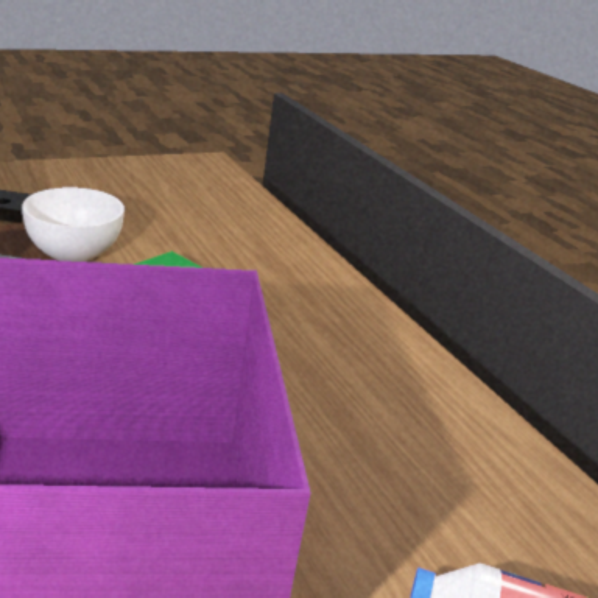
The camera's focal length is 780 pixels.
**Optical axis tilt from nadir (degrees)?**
62

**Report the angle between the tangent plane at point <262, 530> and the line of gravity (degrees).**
0

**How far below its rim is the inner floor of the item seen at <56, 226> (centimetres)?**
6.7

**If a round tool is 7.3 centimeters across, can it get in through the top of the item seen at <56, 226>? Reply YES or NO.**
YES.

